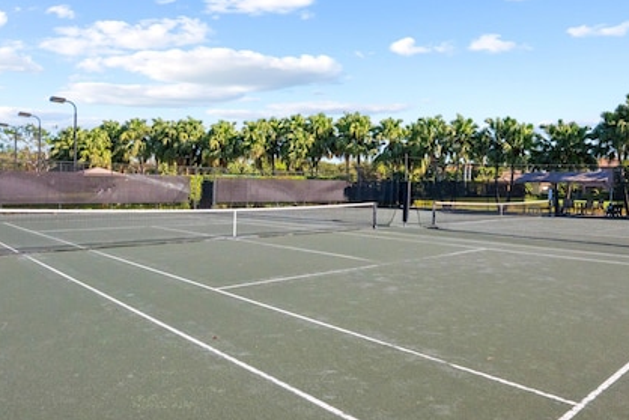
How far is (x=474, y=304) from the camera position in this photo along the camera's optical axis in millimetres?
8473

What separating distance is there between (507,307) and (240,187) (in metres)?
28.5

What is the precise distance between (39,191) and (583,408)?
1185 inches

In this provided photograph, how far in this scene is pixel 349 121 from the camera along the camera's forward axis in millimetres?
56994

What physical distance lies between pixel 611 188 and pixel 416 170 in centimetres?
2362

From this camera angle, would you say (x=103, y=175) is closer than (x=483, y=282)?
No

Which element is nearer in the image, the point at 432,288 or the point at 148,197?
the point at 432,288

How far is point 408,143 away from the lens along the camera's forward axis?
55035 mm

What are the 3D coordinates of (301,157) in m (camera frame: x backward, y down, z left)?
(-59.76, -5.78, 1.32)

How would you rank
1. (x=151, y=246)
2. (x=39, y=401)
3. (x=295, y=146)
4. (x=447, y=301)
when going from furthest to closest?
(x=295, y=146) → (x=151, y=246) → (x=447, y=301) → (x=39, y=401)

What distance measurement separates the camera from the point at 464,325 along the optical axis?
23.6 feet

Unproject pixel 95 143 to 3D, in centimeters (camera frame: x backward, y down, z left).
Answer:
(-6344, -755, 2450)

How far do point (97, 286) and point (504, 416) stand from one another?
25.5 feet

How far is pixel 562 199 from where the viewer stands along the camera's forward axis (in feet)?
122

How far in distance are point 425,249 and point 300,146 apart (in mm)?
44264

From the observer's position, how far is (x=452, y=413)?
14.9 ft

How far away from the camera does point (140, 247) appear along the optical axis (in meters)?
15.9

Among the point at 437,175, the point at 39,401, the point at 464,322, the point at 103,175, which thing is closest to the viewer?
the point at 39,401

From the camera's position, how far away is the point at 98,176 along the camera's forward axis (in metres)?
30.9

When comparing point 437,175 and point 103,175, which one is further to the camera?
point 437,175

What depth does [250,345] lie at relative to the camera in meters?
6.47

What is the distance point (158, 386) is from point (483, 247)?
1295 centimetres

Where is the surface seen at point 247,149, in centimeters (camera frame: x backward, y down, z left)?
(-6190, -680, 741)
